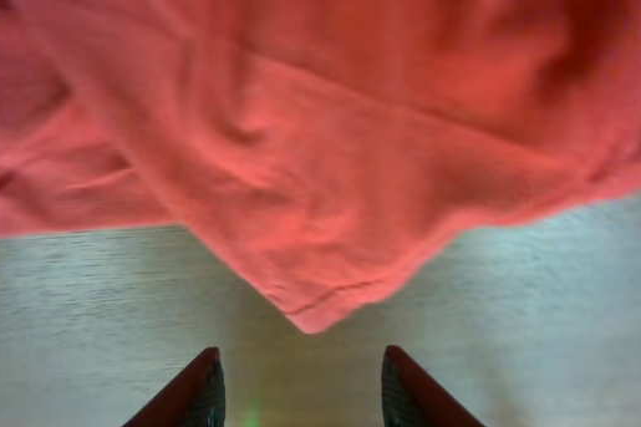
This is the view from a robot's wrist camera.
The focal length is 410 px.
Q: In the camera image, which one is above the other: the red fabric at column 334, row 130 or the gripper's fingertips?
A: the red fabric at column 334, row 130
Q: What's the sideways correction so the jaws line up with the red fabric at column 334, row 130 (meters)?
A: right: 0.011
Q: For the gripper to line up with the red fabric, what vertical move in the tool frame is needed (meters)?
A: up: 0.039
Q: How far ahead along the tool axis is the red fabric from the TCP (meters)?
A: 0.074
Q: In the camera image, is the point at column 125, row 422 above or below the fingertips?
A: below
